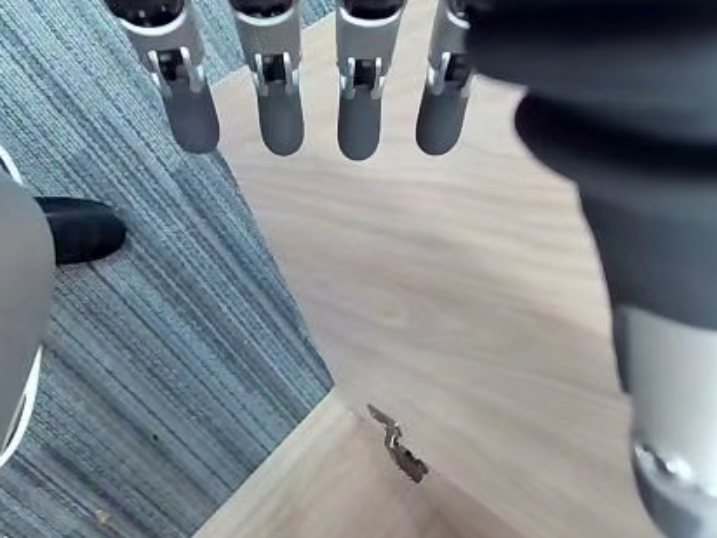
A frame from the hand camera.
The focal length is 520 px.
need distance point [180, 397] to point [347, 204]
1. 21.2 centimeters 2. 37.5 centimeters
2.
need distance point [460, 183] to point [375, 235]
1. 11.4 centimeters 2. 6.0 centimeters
1.
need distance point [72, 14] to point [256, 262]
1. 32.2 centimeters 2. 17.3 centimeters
1.
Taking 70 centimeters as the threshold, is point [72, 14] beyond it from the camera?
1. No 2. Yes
1.
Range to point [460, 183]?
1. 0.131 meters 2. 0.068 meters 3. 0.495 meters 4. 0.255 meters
4.
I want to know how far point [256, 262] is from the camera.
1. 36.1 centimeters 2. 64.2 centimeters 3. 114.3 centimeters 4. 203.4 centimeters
2.
